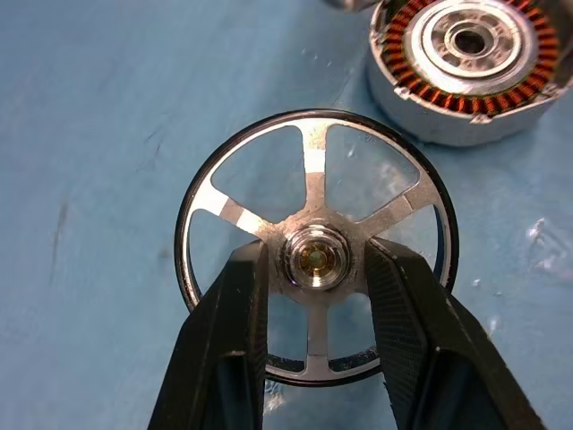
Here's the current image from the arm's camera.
For the spoked wheel at (316, 249) versus the spot at (95, 170), closer to the camera is the spoked wheel at (316, 249).
The range from the camera to the spot at (124, 280) is 17.7 cm.
The z-distance from the camera to the spot at (397, 275) is 7.7 cm.
In this image, the spot at (289, 57) is behind the spot at (419, 38) by roughly 3.8 cm.
Between the spot at (529, 303) and the spot at (81, 167), the object deeper in the scene is the spot at (81, 167).
